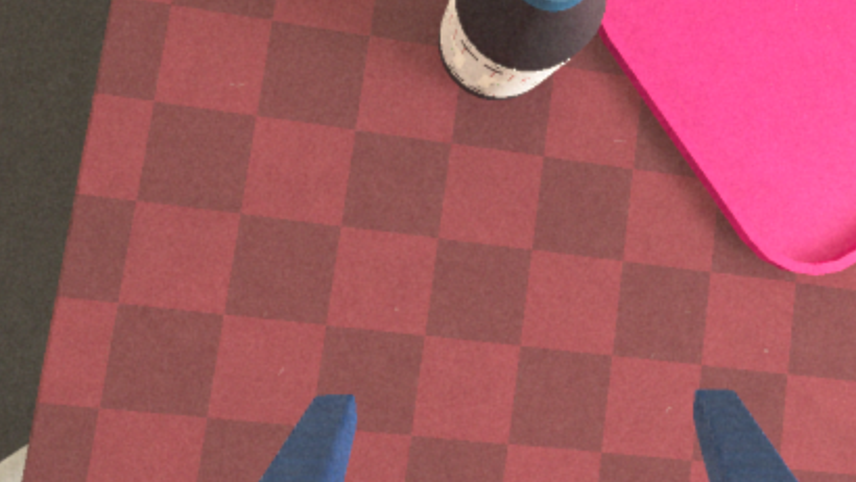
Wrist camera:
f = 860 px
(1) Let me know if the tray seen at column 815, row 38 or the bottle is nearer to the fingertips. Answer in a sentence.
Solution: Measured against the tray and the bottle, the gripper tips sit closer to the bottle.
